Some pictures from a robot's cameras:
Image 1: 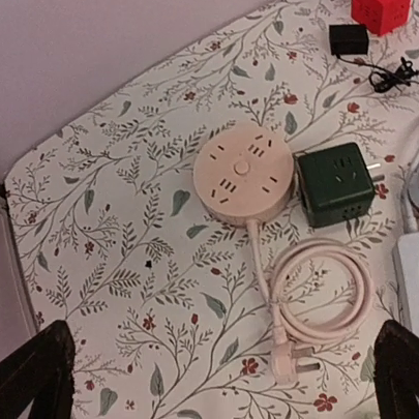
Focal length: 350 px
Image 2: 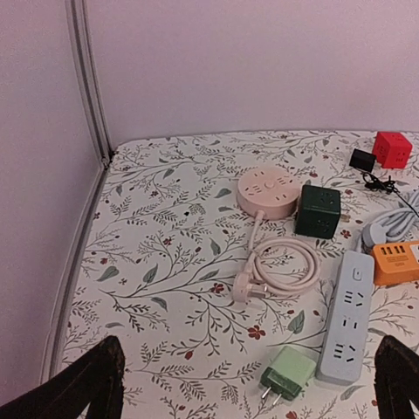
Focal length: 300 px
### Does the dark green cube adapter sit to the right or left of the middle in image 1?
Right

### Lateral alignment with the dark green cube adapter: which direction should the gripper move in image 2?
Right

